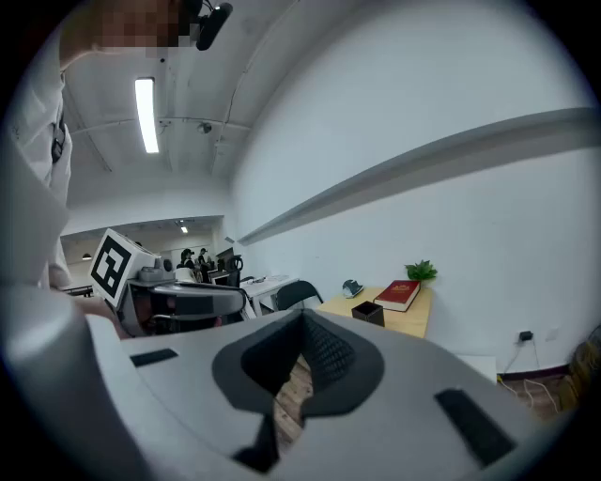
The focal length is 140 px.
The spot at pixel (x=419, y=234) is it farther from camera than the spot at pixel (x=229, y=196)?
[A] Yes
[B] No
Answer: B
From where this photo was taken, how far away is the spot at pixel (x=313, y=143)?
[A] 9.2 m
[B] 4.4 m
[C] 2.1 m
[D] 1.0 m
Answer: D
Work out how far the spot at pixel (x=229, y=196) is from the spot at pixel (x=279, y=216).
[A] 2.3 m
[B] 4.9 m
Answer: A
